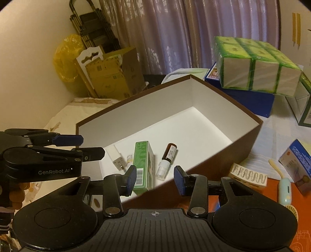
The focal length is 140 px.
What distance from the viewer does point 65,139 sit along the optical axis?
0.195 metres

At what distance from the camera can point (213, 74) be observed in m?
0.404

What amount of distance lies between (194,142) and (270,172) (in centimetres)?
21.3

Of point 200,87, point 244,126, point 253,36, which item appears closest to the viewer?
point 244,126

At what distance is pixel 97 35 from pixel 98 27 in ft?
0.378

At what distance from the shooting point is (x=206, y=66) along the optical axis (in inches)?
51.32

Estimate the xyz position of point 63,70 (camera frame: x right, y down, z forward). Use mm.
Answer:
(-883, -615, 1097)

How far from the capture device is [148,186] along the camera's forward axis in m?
0.267

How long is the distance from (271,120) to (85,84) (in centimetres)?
138.1

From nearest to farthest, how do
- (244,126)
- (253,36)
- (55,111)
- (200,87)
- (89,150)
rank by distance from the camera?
1. (89,150)
2. (244,126)
3. (200,87)
4. (253,36)
5. (55,111)

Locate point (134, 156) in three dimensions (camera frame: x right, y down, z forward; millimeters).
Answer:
(-42, 47, 300)

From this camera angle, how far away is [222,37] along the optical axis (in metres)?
0.407

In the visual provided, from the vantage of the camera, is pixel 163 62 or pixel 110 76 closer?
pixel 110 76

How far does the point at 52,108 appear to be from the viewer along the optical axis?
1.215m

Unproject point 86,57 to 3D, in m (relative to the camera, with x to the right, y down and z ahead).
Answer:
(-0.642, -0.722, 1.113)

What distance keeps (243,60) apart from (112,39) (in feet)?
5.778

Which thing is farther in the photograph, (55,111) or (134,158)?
(55,111)

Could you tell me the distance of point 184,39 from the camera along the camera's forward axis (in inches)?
48.47

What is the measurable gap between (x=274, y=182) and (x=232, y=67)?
0.291 metres

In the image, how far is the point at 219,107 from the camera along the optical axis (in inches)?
12.80

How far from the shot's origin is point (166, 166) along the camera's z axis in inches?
12.28

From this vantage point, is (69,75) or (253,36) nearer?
(253,36)

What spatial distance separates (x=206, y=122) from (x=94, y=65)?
105.3 cm
